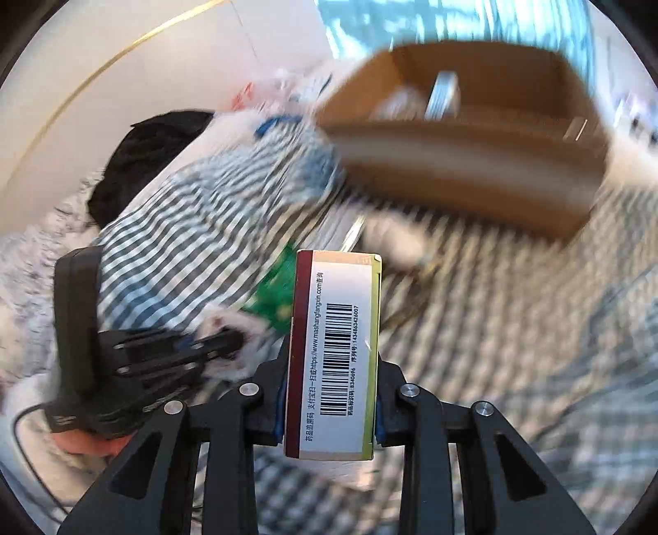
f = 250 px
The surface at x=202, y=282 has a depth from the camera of 10.0 inches.
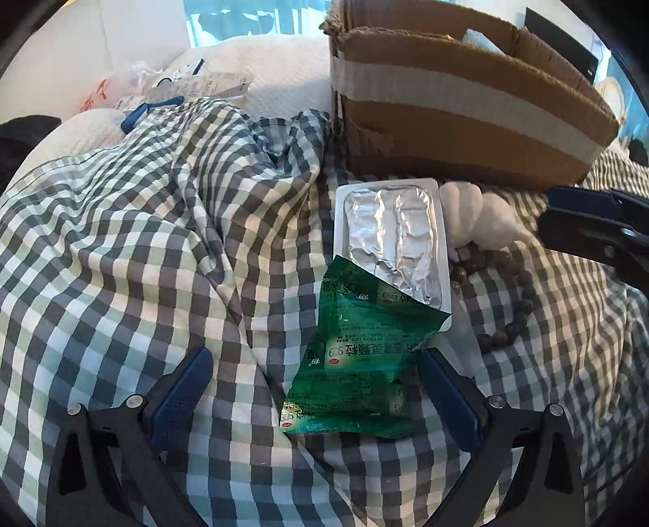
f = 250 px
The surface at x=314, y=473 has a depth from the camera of 3.6 inches.
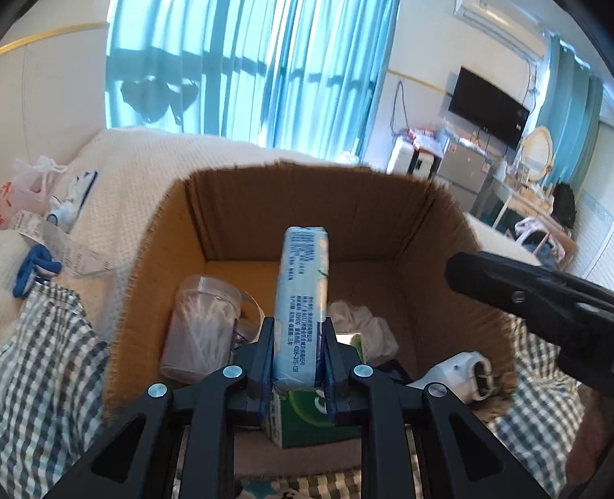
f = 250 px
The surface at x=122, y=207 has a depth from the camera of 13.2 inches.
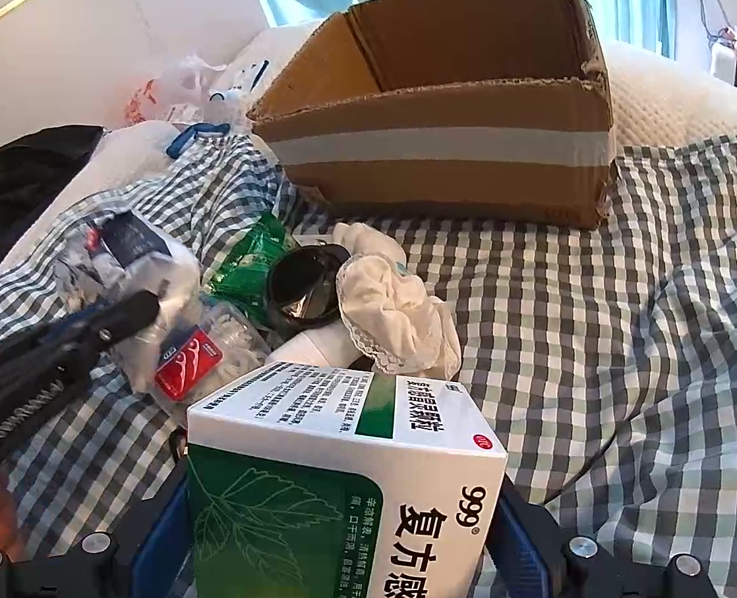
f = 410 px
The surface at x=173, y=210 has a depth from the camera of 16.5 inches.
